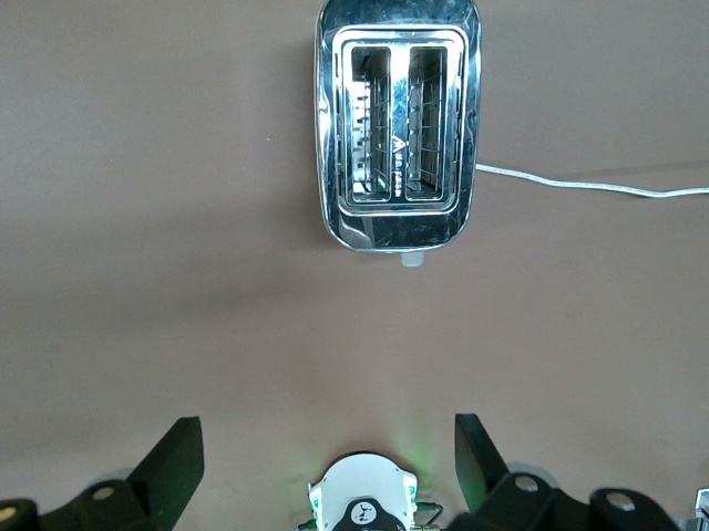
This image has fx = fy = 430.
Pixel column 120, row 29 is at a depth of 0.519 m.
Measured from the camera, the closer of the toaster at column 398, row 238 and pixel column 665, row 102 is the toaster at column 398, row 238.
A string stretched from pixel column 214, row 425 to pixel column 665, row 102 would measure 0.824 m.
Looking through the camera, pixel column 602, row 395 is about 0.722 m away.
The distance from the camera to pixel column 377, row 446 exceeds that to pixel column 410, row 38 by 0.354 m.
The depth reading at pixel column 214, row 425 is 0.699 m.
